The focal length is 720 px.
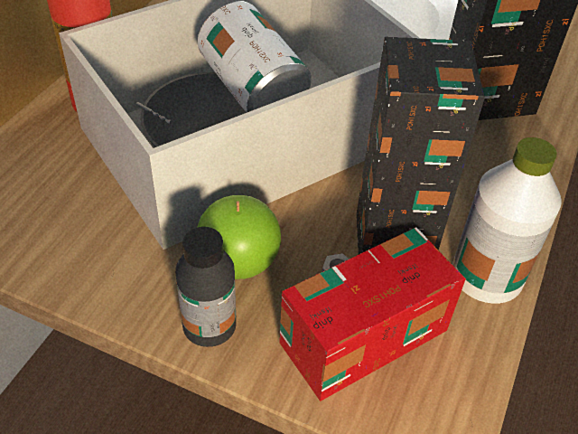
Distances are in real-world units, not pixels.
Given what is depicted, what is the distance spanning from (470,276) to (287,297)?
182mm

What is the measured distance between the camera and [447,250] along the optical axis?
680 mm

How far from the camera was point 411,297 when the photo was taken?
1.800 feet

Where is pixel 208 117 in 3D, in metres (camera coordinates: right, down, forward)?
(-0.089, -0.110, 0.786)

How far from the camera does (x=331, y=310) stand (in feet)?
1.76

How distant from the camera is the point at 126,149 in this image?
63.6 cm

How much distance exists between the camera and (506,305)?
64.0cm

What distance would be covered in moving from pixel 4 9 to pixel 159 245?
0.28 metres

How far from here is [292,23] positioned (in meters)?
0.84

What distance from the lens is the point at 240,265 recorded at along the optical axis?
1.991 ft

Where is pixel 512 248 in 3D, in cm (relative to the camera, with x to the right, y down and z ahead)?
(18.2, 2.5, 58.4)

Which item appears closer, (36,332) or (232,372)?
(232,372)

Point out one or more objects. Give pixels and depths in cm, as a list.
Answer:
- box [417, 138]: 53.9 cm
- bottle [508, 223]: 56.6 cm
- can [251, 56]: 68.2 cm

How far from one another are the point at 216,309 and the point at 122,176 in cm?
20.3

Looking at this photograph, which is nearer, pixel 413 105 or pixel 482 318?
pixel 413 105

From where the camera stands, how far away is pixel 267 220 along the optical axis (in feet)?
2.02

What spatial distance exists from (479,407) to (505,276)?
0.11 metres
